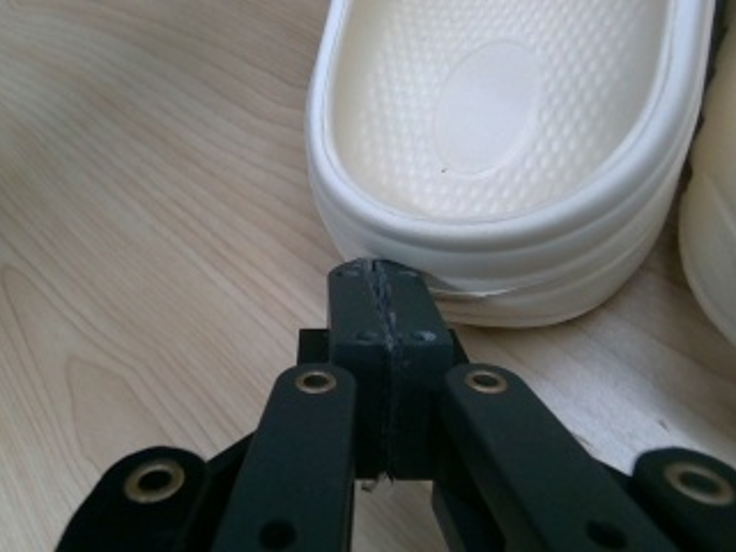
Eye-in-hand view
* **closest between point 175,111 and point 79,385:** Point 79,385
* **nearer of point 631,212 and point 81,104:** Point 631,212
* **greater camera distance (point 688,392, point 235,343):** Point 235,343
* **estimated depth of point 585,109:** 9.8 centimetres
